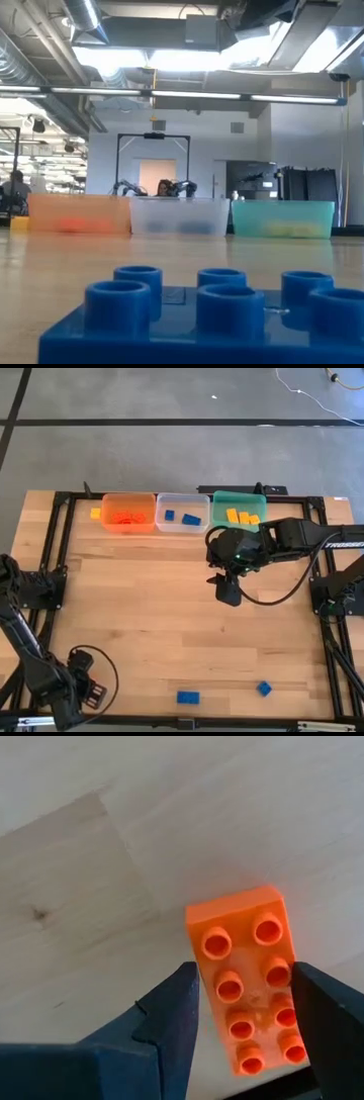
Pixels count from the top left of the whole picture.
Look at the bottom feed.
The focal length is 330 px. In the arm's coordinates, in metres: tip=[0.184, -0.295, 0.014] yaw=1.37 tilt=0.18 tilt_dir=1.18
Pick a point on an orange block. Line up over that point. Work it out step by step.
Orange block: pixel (247, 979)
Where the gripper would land: (240, 979)
Error right in the picture ≈ 0.002 m
Error up in the picture ≈ 0.000 m
Picture right, in the arm's axes = (cos(yaw), sin(yaw)) = (cos(1.37), sin(1.37)) = (0.199, 0.980)
Picture up, in the arm's axes = (-sin(yaw), cos(yaw)) = (-0.980, 0.199)
Move = error right × picture right + error up × picture up = 0.002 × (0.199, 0.980) + 0.000 × (-0.980, 0.199) = (0.000, 0.002) m
New position = tip + move = (0.184, -0.295) + (0.000, 0.002) = (0.184, -0.293) m
Length of the move = √(0.000² + 0.002²) = 0.002 m
Lined up before moving (within 0.02 m)? 0.002 < 0.02, so yes
